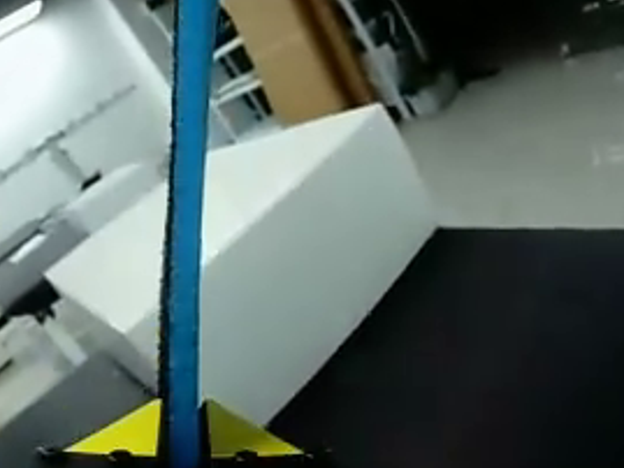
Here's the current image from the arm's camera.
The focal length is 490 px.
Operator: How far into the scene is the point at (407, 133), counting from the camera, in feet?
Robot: Roughly 10.5 ft from the viewpoint.
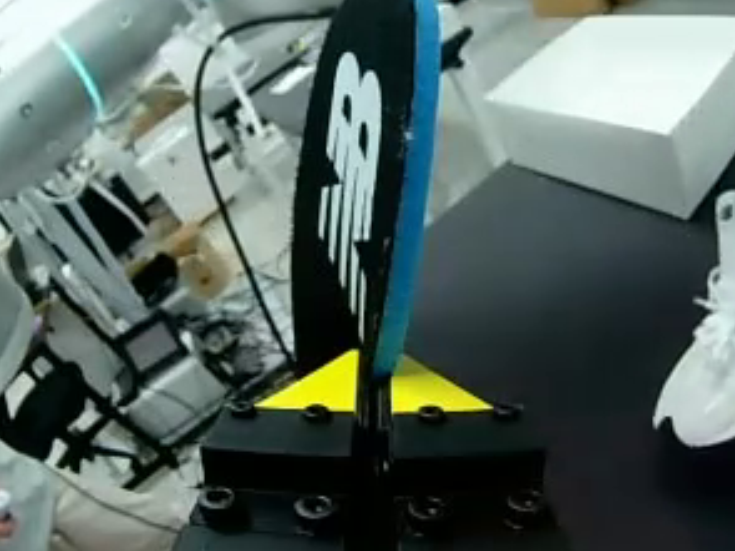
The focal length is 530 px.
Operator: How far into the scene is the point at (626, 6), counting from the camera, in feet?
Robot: Roughly 9.6 ft from the viewpoint.
